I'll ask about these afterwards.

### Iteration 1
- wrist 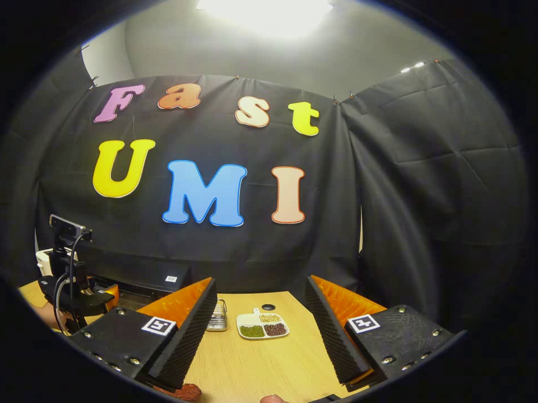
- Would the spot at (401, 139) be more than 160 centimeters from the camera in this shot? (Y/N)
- N.

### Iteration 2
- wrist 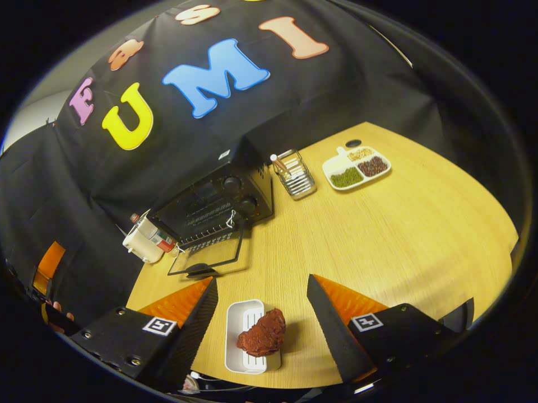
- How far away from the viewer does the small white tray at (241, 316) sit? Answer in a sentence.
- The small white tray at (241, 316) sits about 23.1 centimeters away.
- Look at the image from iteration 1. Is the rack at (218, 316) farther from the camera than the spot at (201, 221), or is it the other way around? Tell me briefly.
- Farther: the spot at (201, 221)

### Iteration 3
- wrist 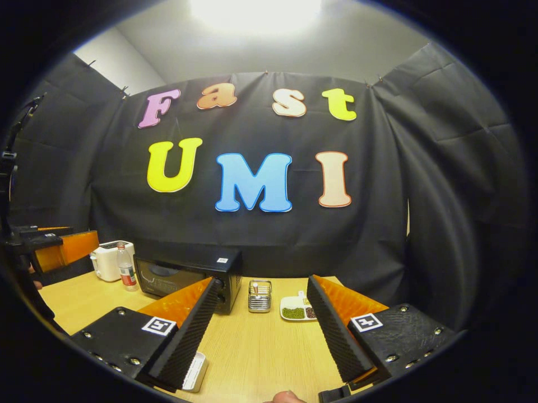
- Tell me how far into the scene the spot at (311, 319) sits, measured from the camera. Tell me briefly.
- Somewhere near 40.0 centimeters.
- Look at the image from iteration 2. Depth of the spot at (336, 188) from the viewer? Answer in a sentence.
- The camera is 38.8 centimeters from the spot at (336, 188).
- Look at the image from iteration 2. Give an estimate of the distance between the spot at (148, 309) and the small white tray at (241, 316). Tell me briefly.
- Roughly 20.8 centimeters in a straight line.
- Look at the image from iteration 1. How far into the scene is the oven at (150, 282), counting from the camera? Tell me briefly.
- Roughly 34.0 centimeters from the viewpoint.
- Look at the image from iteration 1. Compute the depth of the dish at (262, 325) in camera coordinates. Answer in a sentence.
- It's roughly 42.7 centimeters from the lens.
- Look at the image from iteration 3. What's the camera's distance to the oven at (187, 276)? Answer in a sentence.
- The depth is 42.2 centimeters.
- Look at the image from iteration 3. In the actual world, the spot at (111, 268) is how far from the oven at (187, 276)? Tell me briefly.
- About 39.1 centimeters, straight-line.
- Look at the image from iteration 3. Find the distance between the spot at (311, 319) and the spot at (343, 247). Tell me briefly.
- Straight line: 43.5 centimeters.
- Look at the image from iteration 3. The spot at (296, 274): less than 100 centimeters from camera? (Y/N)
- Y.
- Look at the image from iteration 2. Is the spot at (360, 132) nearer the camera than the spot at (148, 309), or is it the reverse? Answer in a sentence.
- Pretty sure it's the spot at (148, 309).
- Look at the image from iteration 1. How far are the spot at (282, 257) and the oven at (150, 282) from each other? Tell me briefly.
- Roughly 54.9 centimeters in a straight line.
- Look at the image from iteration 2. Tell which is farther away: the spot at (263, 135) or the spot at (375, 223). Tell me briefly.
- Farther: the spot at (263, 135)
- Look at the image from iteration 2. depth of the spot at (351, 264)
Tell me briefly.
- Maybe 23.9 centimeters.
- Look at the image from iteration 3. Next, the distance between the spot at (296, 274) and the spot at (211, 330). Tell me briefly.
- Straight line: 49.1 centimeters.
